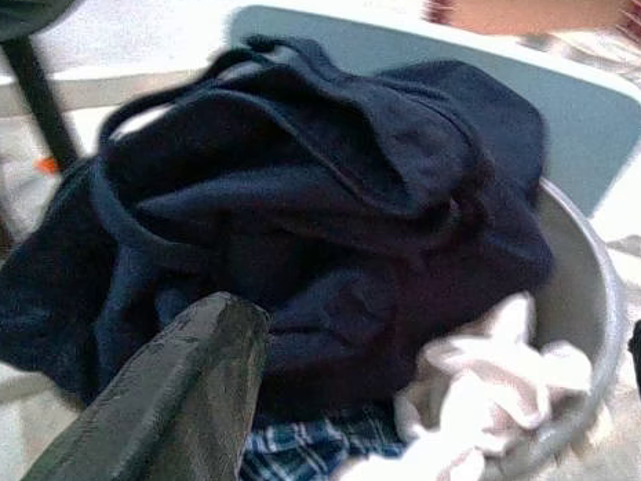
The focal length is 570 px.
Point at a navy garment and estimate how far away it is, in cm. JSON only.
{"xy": [359, 206], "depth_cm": 24.2}
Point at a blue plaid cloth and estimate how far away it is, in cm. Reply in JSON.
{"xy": [291, 461], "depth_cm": 27.0}
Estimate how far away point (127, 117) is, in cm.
25.5
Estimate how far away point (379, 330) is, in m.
0.279
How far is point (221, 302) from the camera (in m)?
0.090
